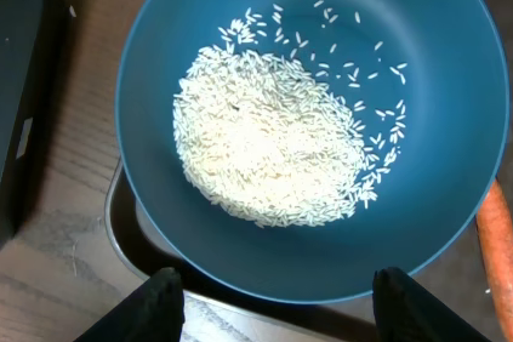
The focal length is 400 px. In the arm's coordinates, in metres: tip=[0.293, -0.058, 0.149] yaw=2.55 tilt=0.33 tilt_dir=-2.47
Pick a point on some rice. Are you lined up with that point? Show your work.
Rice: pixel (266, 142)
Going straight down, the gripper lands at: (252, 171)
Error right in the image ≈ 0.009 m
Error up in the image ≈ 0.018 m
Image right, in the arm's axes = (cos(yaw), sin(yaw)) = (cos(2.55), sin(2.55)) = (-0.830, 0.558)
Image up, in the arm's axes = (-sin(yaw), cos(yaw)) = (-0.558, -0.830)
Move = error right × image right + error up × image up = 0.009 × (-0.830, 0.558) + 0.018 × (-0.558, -0.830) = (-0.018, -0.010) m
Goal = tip + move = (0.293, -0.058) + (-0.018, -0.010) = (0.275, -0.068) m
Length of the move = √((-0.018)² + (-0.010)²) = 0.021 m
Lined up (within 0.02 m)? 0.021 ≥ 0.02, so no
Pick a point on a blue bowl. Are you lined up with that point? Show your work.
Blue bowl: pixel (435, 74)
Going straight down, the gripper lands at: (252, 171)
Error right in the image ≈ 0.109 m
Error up in the image ≈ 0.059 m
Image right, in the arm's axes = (cos(yaw), sin(yaw)) = (cos(2.55), sin(2.55)) = (-0.830, 0.558)
Image up, in the arm's axes = (-sin(yaw), cos(yaw)) = (-0.558, -0.830)
Move = error right × image right + error up × image up = 0.109 × (-0.830, 0.558) + 0.059 × (-0.558, -0.830) = (-0.123, 0.012) m
Goal = tip + move = (0.293, -0.058) + (-0.123, 0.012) = (0.170, -0.046) m
Length of the move = √((-0.123)² + 0.012²) = 0.124 m
Lined up (within 0.02 m)? 0.124 ≥ 0.02, so no
